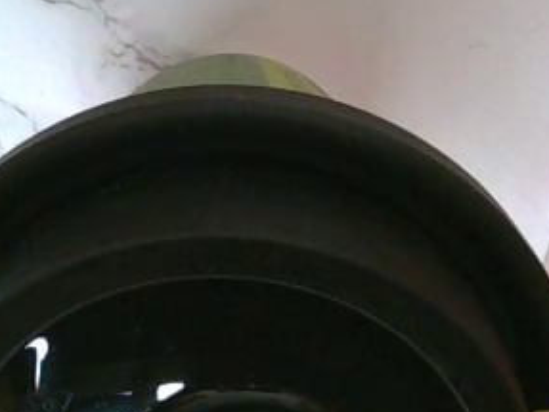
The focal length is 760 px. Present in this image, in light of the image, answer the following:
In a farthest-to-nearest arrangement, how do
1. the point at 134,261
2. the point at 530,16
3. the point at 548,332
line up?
the point at 530,16, the point at 548,332, the point at 134,261

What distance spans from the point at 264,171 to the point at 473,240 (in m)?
0.026

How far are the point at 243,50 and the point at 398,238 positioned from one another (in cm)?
11.4

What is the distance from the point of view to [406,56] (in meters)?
0.190

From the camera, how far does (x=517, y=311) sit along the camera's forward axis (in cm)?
9.4

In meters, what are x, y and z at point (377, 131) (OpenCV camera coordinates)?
(0.011, -0.008, 0.085)

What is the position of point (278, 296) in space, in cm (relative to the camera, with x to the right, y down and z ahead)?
(0.0, 0.9, 7.9)

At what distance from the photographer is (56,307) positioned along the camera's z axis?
7.6 cm

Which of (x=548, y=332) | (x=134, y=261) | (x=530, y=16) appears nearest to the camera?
(x=134, y=261)

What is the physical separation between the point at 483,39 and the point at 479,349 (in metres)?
0.127

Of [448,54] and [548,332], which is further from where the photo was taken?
[448,54]

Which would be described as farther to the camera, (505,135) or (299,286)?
(505,135)

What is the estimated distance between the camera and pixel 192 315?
7.9cm

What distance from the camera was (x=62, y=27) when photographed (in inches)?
7.22

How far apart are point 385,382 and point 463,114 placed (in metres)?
0.127

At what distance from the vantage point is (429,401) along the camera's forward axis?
0.272 feet

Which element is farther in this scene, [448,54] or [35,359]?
[448,54]

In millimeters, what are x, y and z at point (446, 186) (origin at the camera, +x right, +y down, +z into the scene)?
(19, -2, 88)

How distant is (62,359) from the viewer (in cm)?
8.1

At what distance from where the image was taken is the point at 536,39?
0.621 feet

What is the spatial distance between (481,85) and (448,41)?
0.56 inches

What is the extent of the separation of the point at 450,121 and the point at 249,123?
12.3cm

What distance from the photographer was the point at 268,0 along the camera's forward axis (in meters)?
0.183
